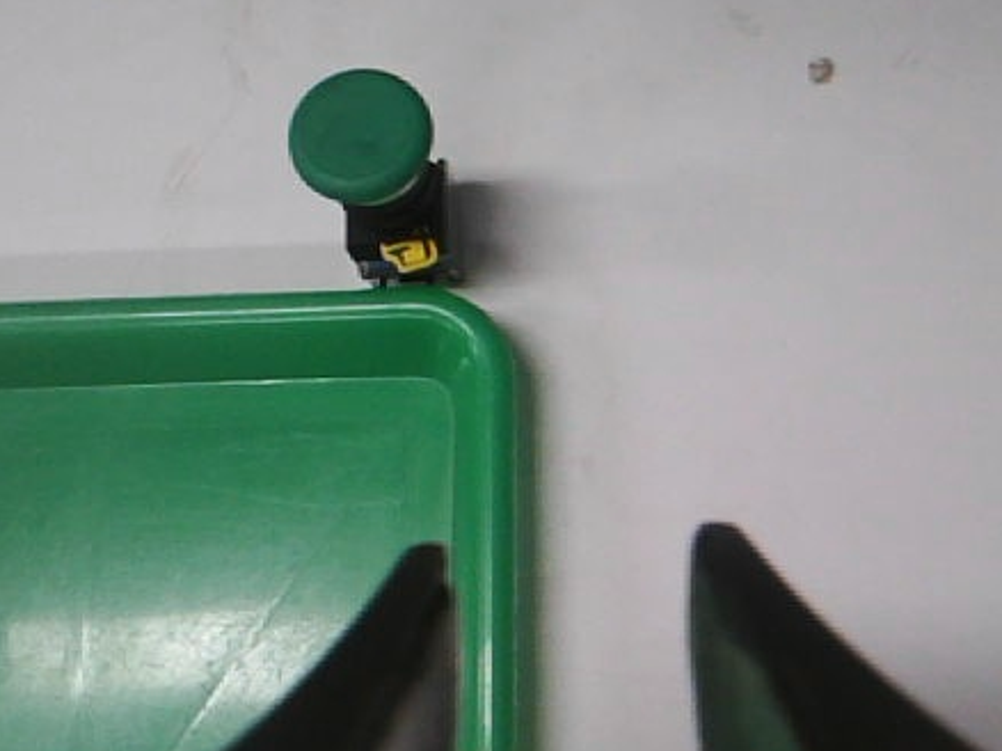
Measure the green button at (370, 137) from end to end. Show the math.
Real size: about 3.7 cm
Edges: (289, 137), (431, 137)
Apparent size = 431 - 289 = 142 px
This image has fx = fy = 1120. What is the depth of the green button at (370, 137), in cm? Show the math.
Distance = focal length * real size / apparent size = 1120 * 3.7 / 142 = 29.2 cm
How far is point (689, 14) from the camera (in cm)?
39.0
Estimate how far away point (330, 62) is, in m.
0.393
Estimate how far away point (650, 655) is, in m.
0.319
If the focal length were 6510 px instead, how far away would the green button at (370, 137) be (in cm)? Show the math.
Distance = focal length * real size / apparent size = 6510 * 3.7 / 142 = 169.6 cm
